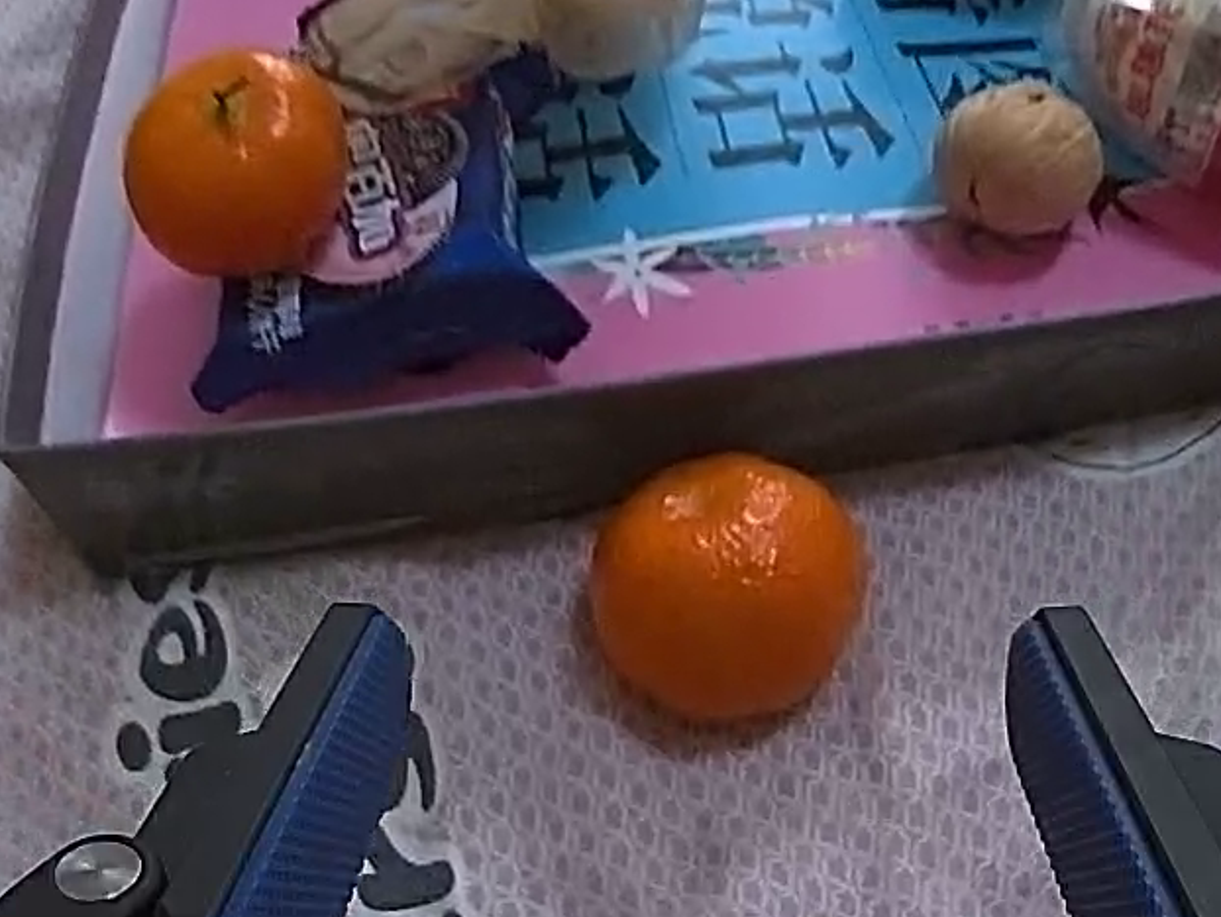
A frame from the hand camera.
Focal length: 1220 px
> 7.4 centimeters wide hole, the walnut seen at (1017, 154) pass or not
Yes.
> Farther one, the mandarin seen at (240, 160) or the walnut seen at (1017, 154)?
The walnut.
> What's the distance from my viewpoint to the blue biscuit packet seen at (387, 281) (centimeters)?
About 19.6 centimeters.
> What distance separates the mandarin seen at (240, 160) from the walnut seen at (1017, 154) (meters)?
About 0.137 meters.
